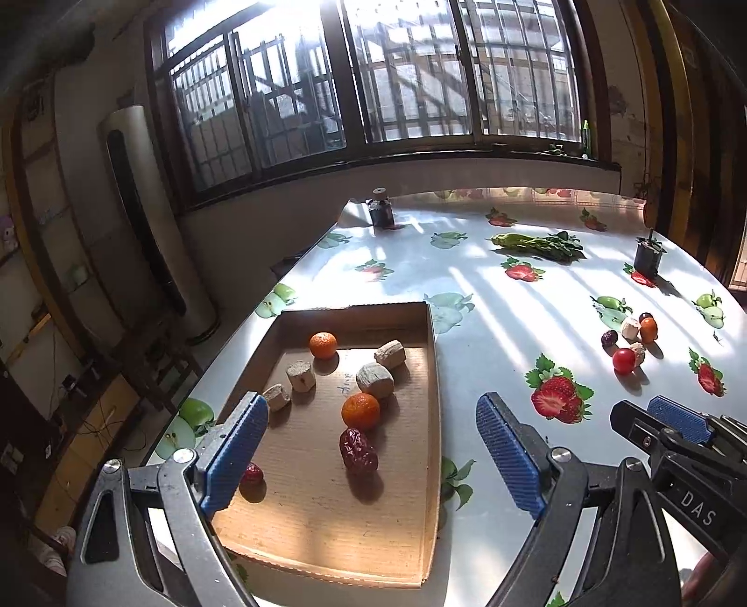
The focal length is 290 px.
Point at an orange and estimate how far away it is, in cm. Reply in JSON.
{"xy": [362, 412], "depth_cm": 24.3}
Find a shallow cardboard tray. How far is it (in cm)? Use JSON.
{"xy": [320, 521], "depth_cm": 18.6}
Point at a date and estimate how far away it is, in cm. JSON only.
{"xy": [359, 454], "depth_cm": 21.0}
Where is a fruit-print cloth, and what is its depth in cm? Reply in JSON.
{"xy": [496, 321], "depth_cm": 35.0}
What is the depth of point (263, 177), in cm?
150.9
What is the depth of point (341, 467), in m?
0.227
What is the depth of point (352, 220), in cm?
72.9
